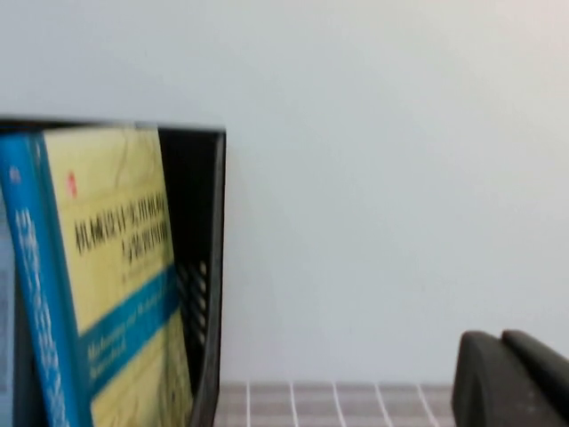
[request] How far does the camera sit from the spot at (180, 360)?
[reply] The camera is 51.0 centimetres from the spot at (180, 360).
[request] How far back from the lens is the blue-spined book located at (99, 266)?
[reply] Estimated at 37.2 centimetres.
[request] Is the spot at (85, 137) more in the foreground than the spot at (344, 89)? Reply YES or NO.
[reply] YES.
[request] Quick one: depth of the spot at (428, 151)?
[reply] About 57.2 centimetres from the camera.
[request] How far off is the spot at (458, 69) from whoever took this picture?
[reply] Approximately 55.1 centimetres.
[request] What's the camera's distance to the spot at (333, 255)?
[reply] The depth is 59.6 centimetres.
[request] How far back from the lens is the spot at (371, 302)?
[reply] The camera is 61.3 centimetres from the spot at (371, 302).
